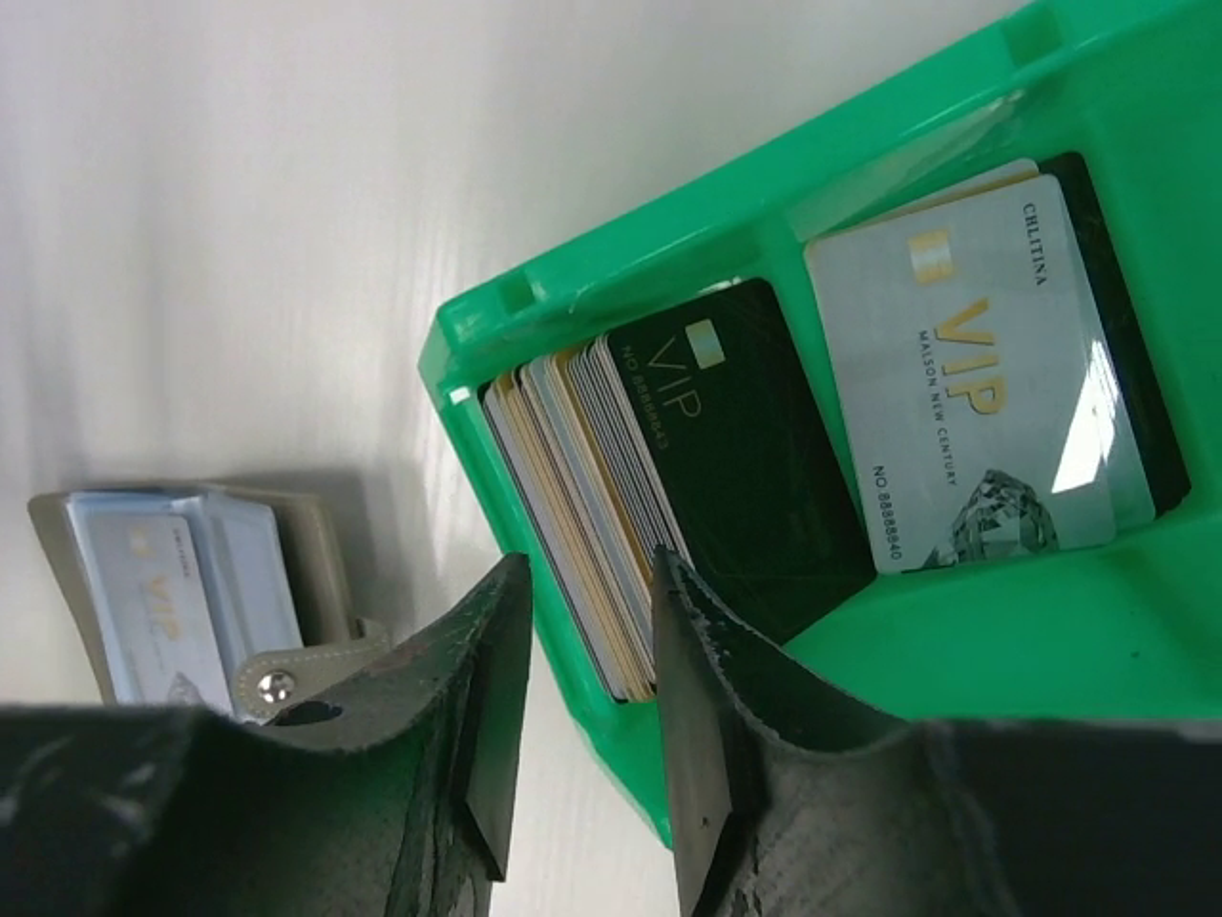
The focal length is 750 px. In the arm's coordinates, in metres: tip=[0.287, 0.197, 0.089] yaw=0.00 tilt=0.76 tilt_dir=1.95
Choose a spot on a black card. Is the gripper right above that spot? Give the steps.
Black card: at (736, 459)
Spot straight below the gripper: (634, 531)
Error right in the picture ≈ 0.020 m
Error up in the picture ≈ 0.016 m
Picture right, in the arm's axes = (cos(yaw), sin(yaw)) = (cos(0.00), sin(0.00)) = (1.000, 0.000)
Picture up, in the arm's axes = (-sin(yaw), cos(yaw)) = (0.000, 1.000)
Move = error right × picture right + error up × picture up = 0.020 × (1.000, 0.000) + 0.016 × (0.000, 1.000) = (0.020, 0.016) m
Target = tip + move = (0.287, 0.197) + (0.020, 0.016) = (0.307, 0.213) m
Distance to move = √(0.020² + 0.016²) = 0.026 m
Lined up (within 0.02 m)? 0.026 ≥ 0.02, so no
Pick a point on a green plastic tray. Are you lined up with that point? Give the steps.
Green plastic tray: at (573, 287)
Spot straight below the gripper: (634, 531)
Error right in the picture ≈ -0.001 m
Error up in the picture ≈ 0.054 m
Picture right, in the arm's axes = (cos(yaw), sin(yaw)) = (cos(0.00), sin(0.00)) = (1.000, 0.000)
Picture up, in the arm's axes = (-sin(yaw), cos(yaw)) = (0.000, 1.000)
Move = error right × picture right + error up × picture up = -0.001 × (1.000, 0.000) + 0.054 × (0.000, 1.000) = (-0.001, 0.054) m
Target = tip + move = (0.287, 0.197) + (-0.001, 0.054) = (0.286, 0.251) m
Distance to move = √((-0.001)² + 0.054²) = 0.054 m
Lined up (within 0.02 m)? 0.054 ≥ 0.02, so no
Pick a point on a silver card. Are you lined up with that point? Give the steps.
Silver card: at (984, 373)
Spot straight below the gripper: (634, 531)
Error right in the picture ≈ 0.076 m
Error up in the picture ≈ 0.037 m
Picture right, in the arm's axes = (cos(yaw), sin(yaw)) = (cos(0.00), sin(0.00)) = (1.000, 0.000)
Picture up, in the arm's axes = (-sin(yaw), cos(yaw)) = (0.000, 1.000)
Move = error right × picture right + error up × picture up = 0.076 × (1.000, 0.000) + 0.037 × (0.000, 1.000) = (0.076, 0.037) m
Target = tip + move = (0.287, 0.197) + (0.076, 0.037) = (0.363, 0.234) m
Distance to move = √(0.076² + 0.037²) = 0.085 m
Lined up (within 0.02 m)? 0.085 ≥ 0.02, so no
